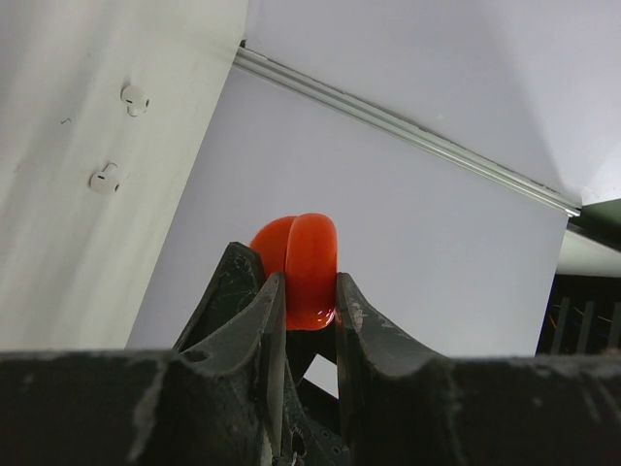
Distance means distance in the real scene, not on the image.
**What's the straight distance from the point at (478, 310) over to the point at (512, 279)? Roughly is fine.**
Approximately 5 in.

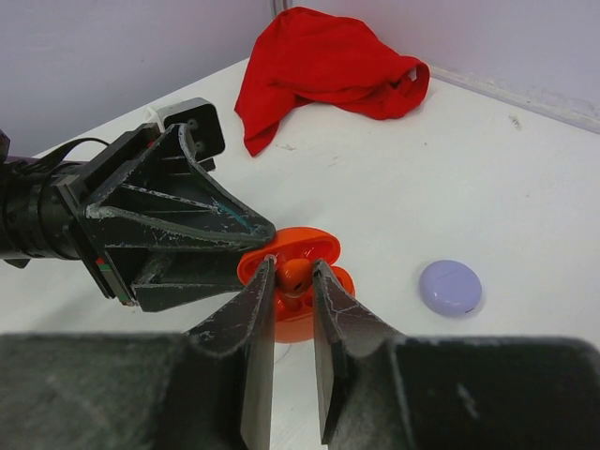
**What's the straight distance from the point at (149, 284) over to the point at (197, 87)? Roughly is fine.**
Approximately 20 in.

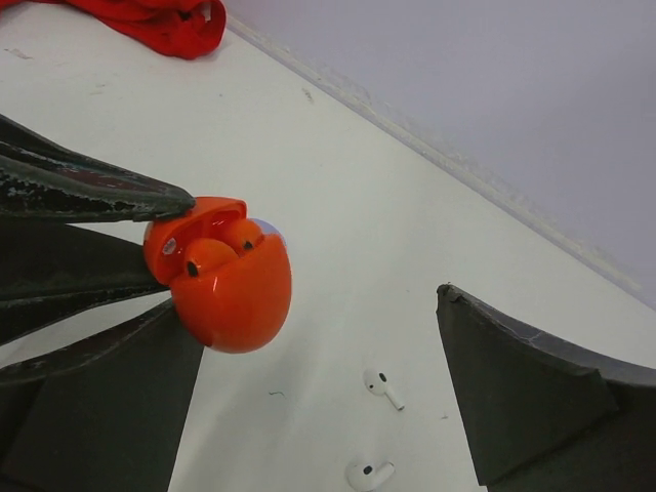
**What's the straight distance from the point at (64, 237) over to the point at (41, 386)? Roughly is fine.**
Approximately 3 in.

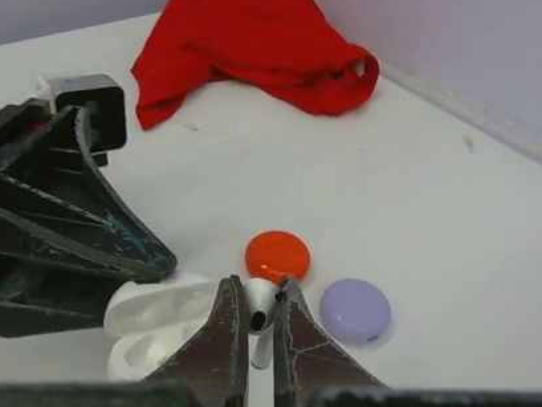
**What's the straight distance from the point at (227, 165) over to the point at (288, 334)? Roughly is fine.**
Approximately 16 in.

